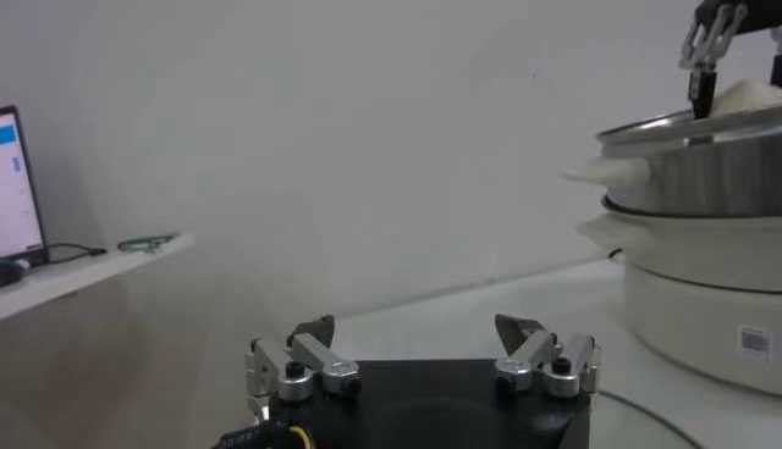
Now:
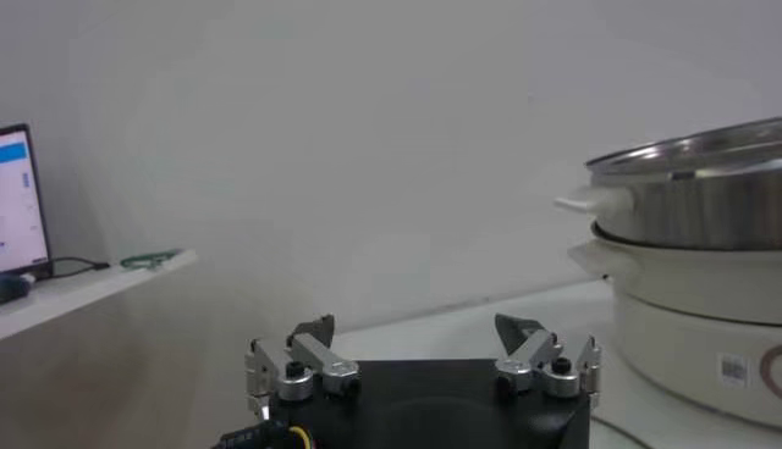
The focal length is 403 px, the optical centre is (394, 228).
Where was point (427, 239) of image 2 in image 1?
[429, 221]
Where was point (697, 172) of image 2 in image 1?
[715, 137]
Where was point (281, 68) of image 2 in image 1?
[278, 47]
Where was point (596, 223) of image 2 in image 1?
[607, 197]
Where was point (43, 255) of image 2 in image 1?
[37, 241]
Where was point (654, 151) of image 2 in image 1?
[665, 124]
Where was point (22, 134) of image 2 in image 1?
[11, 117]
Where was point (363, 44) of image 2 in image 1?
[362, 20]
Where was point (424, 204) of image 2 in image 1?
[427, 185]
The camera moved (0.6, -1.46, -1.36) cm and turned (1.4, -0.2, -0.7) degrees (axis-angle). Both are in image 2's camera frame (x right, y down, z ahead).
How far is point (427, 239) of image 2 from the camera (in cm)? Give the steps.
In image 1: (429, 221)
Lens distortion: small
Corrected for the turn = (429, 221) rotated by (-1.4, 0.2, 0.7) degrees = (430, 231)
Shift in y = 231 - 239 = -8 px, too small to triangulate
Depth by eye ~ 70.9 cm
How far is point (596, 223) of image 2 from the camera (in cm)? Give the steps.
In image 1: (607, 197)
Lens distortion: small
Corrected for the turn = (607, 197) rotated by (-1.4, 0.2, 0.7) degrees = (609, 209)
Shift in y = 209 - 223 = -14 px
Pixels from centre = 209 - 228 = -19 px
Depth = (focal length * move down - pixels from centre * move ahead) / shift = (403 * (-1.46) - (-19) * (-1.36)) / (-14) = (-588.38 - 25.84) / (-14) = -614.22 / (-14) = 43.9 cm
